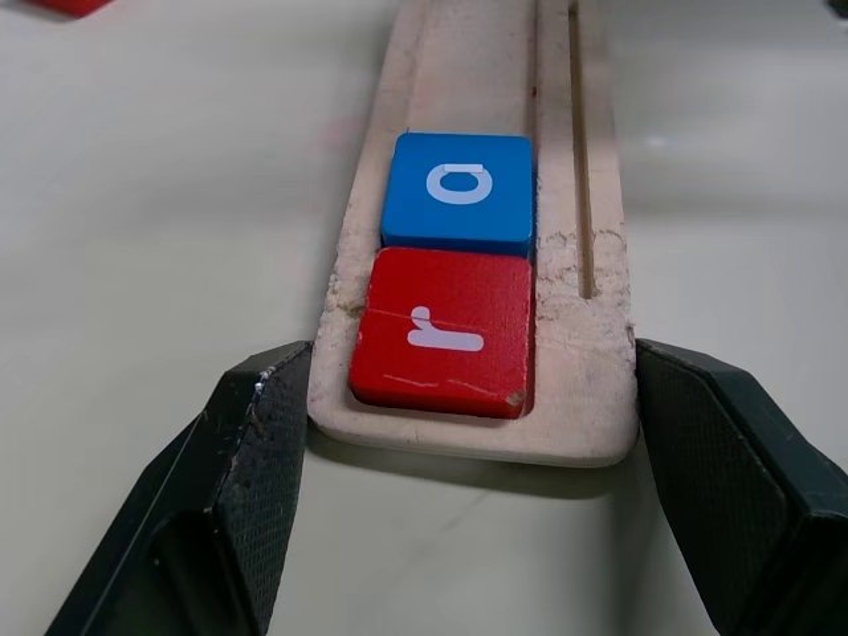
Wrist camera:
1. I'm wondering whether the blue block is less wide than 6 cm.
Yes.
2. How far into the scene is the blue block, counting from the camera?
Close to 11.4 cm.
